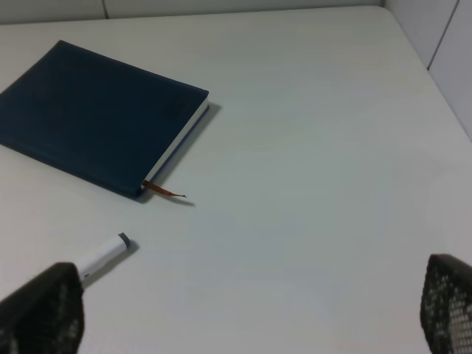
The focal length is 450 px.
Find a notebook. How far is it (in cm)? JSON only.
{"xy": [99, 118], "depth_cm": 49.2}
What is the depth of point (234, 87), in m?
0.562
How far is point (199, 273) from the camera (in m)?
0.398
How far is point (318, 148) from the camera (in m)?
0.499
